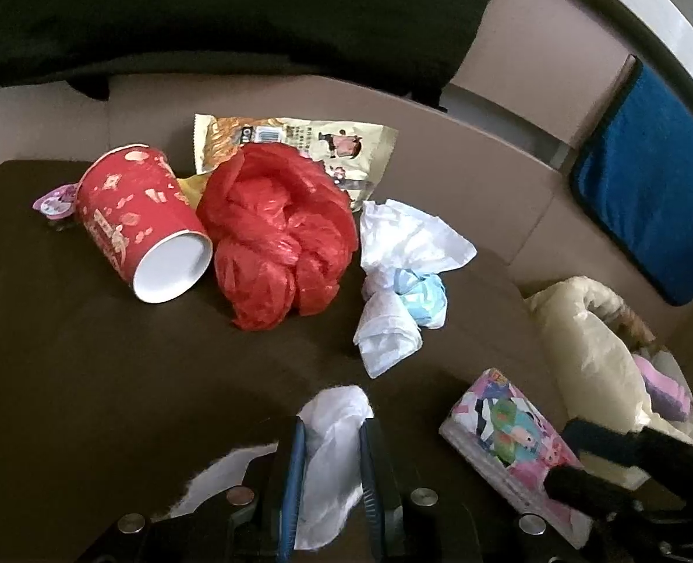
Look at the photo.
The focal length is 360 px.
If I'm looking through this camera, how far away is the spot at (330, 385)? The camera sees the spot at (330, 385) at a depth of 18.0 cm.
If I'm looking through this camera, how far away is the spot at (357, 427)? The camera sees the spot at (357, 427) at a depth of 10.9 cm.
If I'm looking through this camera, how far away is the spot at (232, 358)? The camera sees the spot at (232, 358) at a depth of 17.4 cm.
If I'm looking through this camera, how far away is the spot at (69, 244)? The camera sees the spot at (69, 244) at a depth of 19.5 cm.
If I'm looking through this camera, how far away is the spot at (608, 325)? The camera sees the spot at (608, 325) at a depth of 37.3 cm.
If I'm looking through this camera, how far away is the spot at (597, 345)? The camera sees the spot at (597, 345) at a depth of 24.7 cm.
